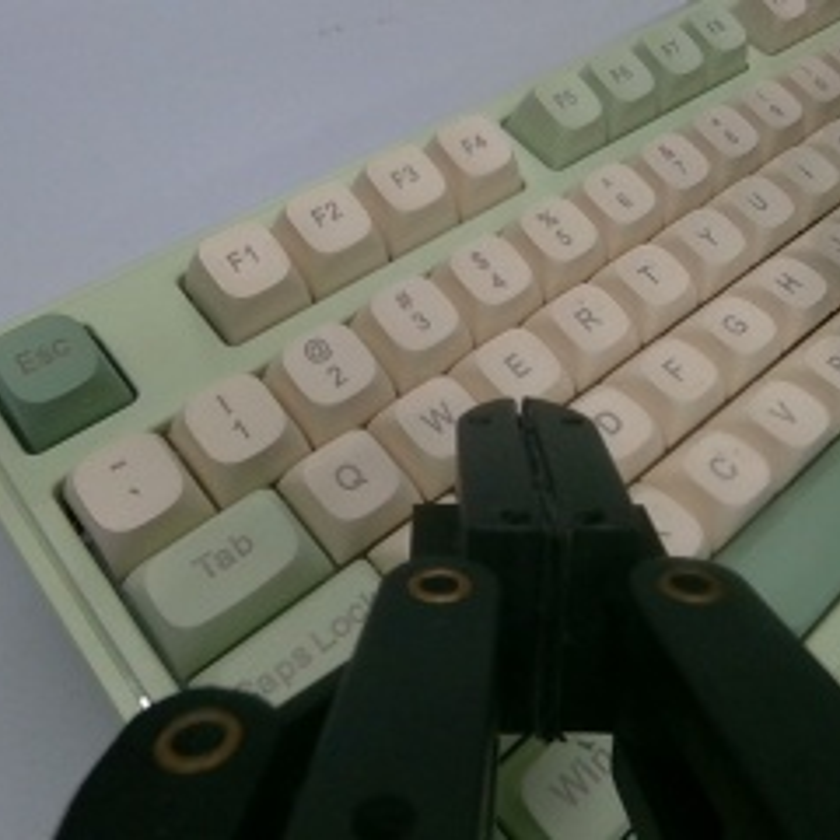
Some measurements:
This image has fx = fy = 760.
<question>For the green Esc key at pixel (57, 383) to be deleted by the crop, which half of the frame should be trimmed off, right or left?</question>
<answer>Left</answer>
<question>Within the frame, could more equal-width items be lined up side by side to the right of the green Esc key at pixel (57, 383) than to its left?</question>
<answer>Yes</answer>
